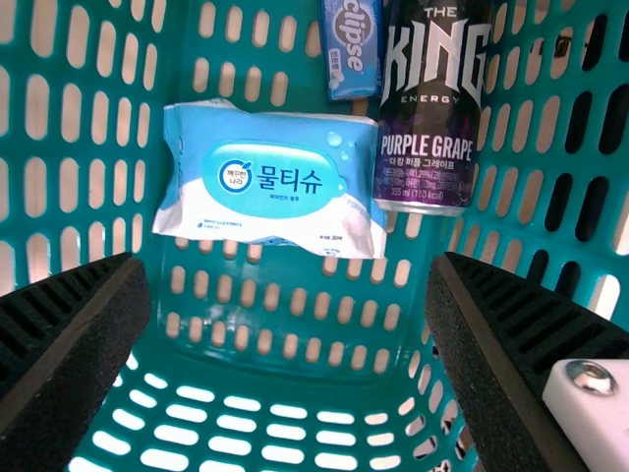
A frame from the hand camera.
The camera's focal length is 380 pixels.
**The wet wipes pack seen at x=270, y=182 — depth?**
Roughly 224 millimetres

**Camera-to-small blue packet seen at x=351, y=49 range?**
Roughly 226 millimetres

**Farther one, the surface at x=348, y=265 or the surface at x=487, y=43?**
The surface at x=348, y=265

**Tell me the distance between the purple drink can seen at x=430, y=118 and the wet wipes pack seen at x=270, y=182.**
Roughly 95 millimetres

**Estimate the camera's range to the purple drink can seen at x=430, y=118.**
Roughly 200 millimetres

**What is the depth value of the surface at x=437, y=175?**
Roughly 202 millimetres

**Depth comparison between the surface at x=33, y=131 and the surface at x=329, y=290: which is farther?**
The surface at x=329, y=290

